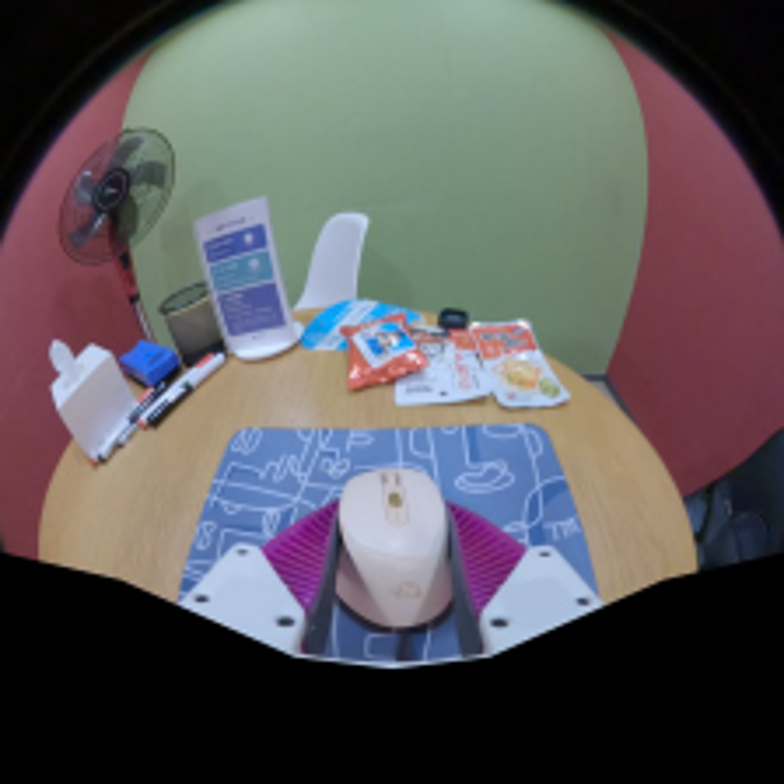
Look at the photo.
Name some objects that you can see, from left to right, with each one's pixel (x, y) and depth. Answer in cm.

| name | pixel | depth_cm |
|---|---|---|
| blue whiteboard eraser | [148, 362] | 32.1 |
| white sign stand | [236, 243] | 29.6 |
| white plastic chair | [334, 267] | 74.9 |
| orange snack packet | [379, 351] | 33.1 |
| blue mouse pad | [509, 474] | 23.2 |

